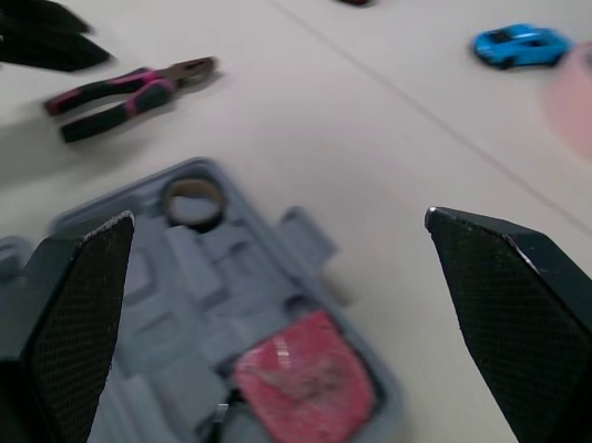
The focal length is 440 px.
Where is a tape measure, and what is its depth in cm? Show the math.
Position in the image: (304, 388)
Edges: (260, 421), (357, 354)
Apparent size = √((357 - 260)² + (421 - 354)²) = 118 px
Physical size ≈ 5.7 cm
Distance = focal length × physical size / apparent size = 440 × 5.7 / 118 = 21.3 cm
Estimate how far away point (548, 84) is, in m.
0.382
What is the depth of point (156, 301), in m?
0.251
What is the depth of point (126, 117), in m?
0.362
